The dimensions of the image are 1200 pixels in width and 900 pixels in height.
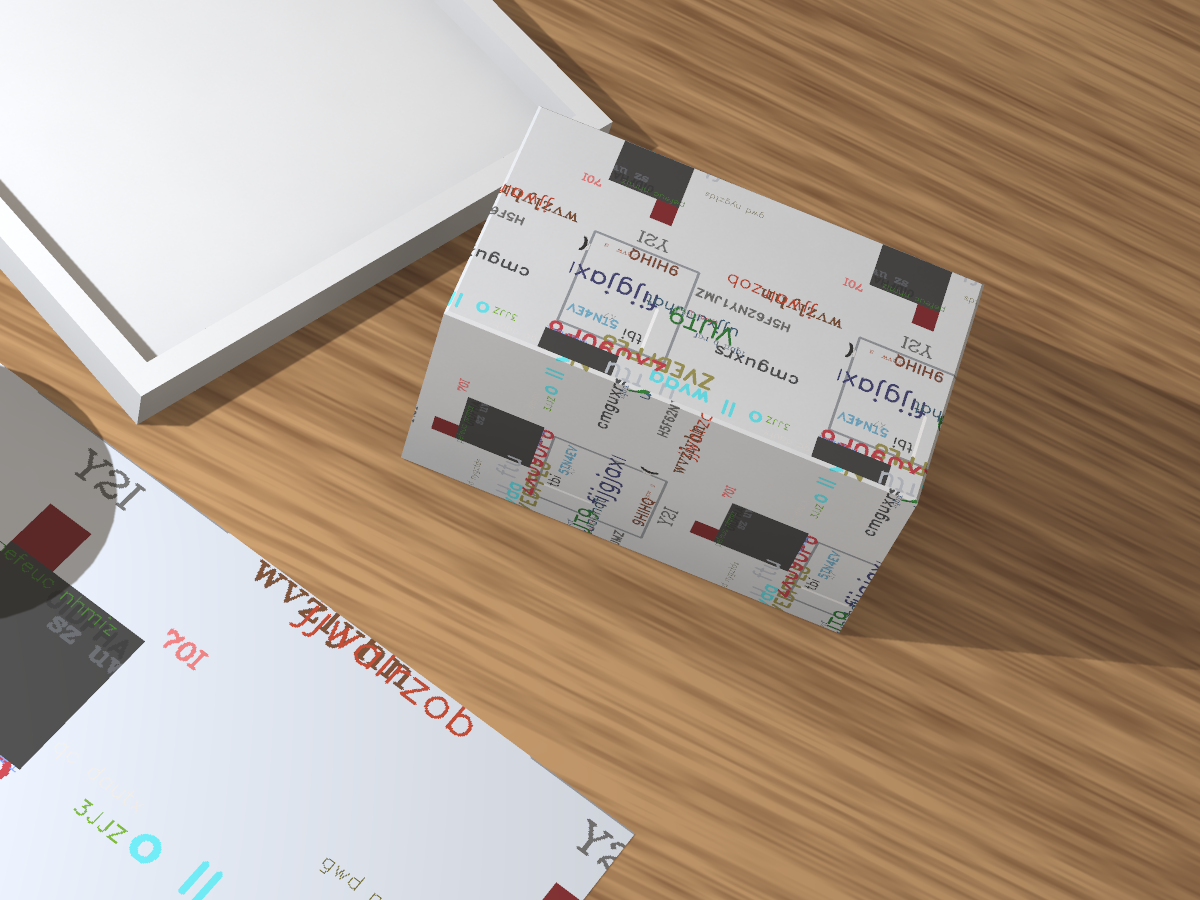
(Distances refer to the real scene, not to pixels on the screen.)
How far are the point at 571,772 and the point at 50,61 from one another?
255 millimetres

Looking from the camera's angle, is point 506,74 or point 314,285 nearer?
point 314,285

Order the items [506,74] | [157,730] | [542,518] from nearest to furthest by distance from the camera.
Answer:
[157,730] → [542,518] → [506,74]

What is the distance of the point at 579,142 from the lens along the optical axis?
70.9 centimetres

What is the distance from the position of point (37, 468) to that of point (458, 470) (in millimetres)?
110

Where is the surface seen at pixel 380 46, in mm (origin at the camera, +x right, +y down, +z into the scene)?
(-64, -119, 799)

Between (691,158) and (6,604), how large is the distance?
25.0cm

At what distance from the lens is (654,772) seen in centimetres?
69.3

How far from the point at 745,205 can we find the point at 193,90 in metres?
0.171

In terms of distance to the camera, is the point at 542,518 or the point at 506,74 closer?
the point at 542,518

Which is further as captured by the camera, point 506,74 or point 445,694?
point 506,74

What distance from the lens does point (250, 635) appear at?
688 millimetres

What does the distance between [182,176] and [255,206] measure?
2.2 centimetres

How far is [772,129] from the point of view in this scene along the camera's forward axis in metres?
0.819

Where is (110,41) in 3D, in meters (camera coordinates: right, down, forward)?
(-0.140, -0.117, 0.777)

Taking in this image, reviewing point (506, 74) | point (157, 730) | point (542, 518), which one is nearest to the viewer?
point (157, 730)

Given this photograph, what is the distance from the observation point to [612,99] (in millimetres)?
811

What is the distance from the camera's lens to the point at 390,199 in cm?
76.9

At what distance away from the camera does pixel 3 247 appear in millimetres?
722

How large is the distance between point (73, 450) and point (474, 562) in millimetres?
108

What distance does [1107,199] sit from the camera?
2.735 feet

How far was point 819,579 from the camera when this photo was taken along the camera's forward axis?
2.330 ft

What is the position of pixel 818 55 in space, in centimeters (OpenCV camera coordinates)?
(6.7, -12.2, 84.0)
